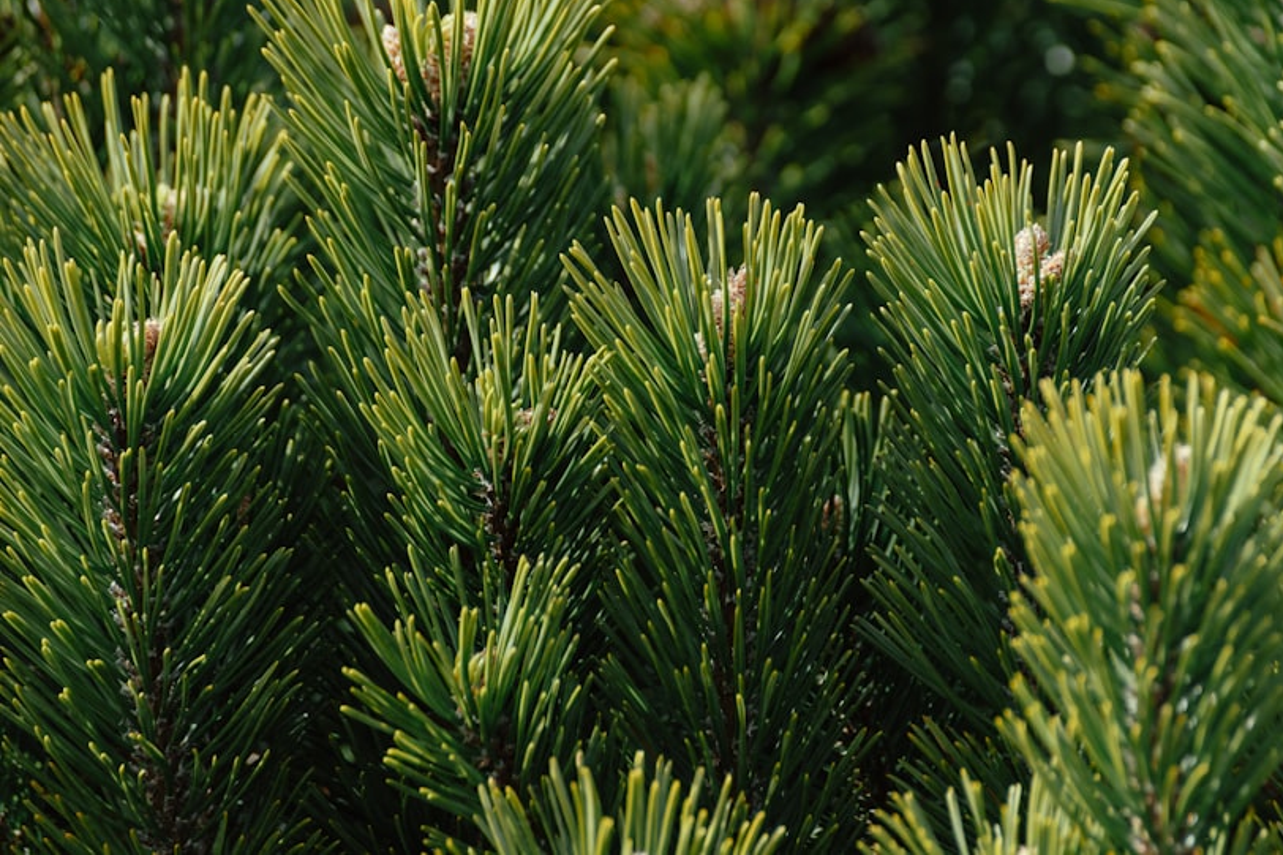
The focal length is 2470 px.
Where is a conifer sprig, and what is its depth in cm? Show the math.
Position in the image: (967, 405)
Edges: (934, 794), (1019, 158)
Size in the image = √((1019 − 934)² + (794 − 158)²) = 642 px
Real size ≈ 16.0 cm
Depth = focal length × real size / size in the image = 2470 × 16.0 / 642 = 61.6 cm
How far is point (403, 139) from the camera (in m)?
0.625
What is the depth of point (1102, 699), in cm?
54.3
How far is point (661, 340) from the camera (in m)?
0.604
